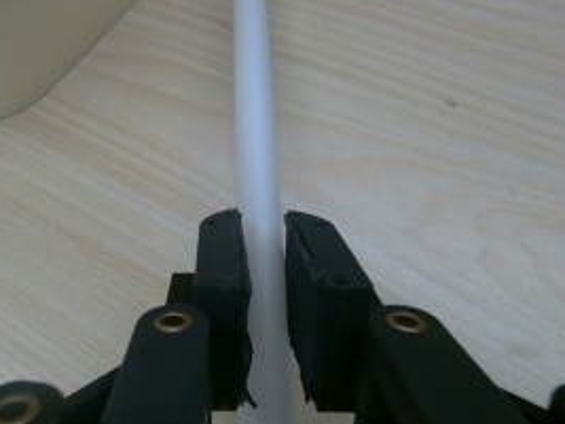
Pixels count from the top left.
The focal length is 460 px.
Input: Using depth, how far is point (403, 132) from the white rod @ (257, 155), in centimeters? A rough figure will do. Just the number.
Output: 7
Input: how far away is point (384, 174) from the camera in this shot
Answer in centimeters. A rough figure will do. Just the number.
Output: 16
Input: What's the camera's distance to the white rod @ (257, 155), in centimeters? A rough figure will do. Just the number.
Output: 12
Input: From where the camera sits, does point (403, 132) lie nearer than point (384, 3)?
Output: yes
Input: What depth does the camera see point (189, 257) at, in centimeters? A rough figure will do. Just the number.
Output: 14
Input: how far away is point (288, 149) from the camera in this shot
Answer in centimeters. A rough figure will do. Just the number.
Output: 17
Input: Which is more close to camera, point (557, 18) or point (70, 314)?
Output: point (70, 314)
